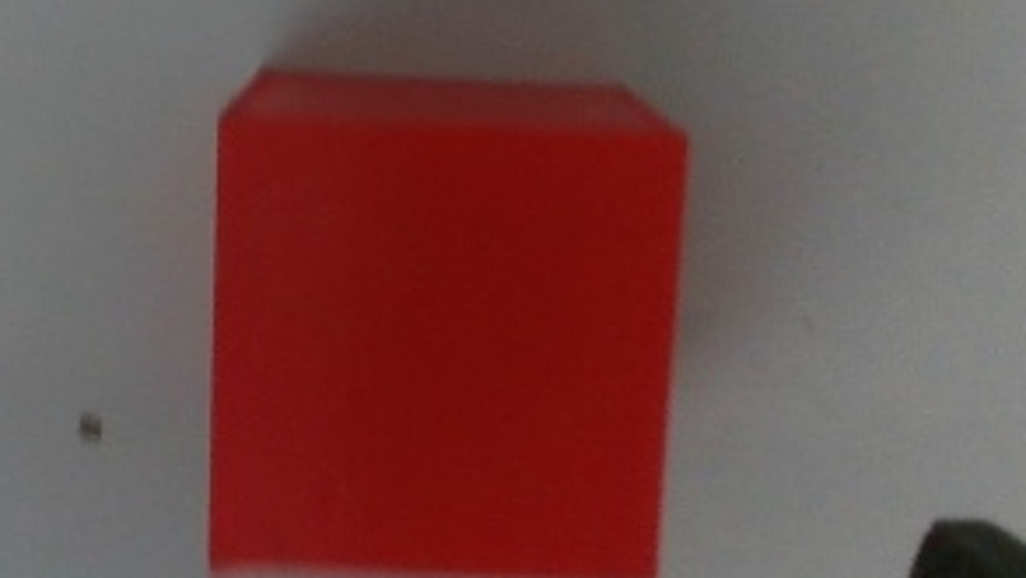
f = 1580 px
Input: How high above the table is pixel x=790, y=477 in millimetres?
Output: Approx. 0 mm
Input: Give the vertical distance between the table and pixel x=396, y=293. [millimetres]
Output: Approx. 46 mm
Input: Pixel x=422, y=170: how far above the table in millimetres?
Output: Approx. 45 mm
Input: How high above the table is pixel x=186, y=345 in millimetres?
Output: Approx. 0 mm
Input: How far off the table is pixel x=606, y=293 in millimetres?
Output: Approx. 46 mm
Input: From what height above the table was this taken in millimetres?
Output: Approx. 209 mm
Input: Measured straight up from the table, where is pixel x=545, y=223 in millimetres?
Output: Approx. 45 mm
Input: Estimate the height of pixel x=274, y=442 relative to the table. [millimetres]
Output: Approx. 47 mm
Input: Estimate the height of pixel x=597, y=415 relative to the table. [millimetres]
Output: Approx. 47 mm
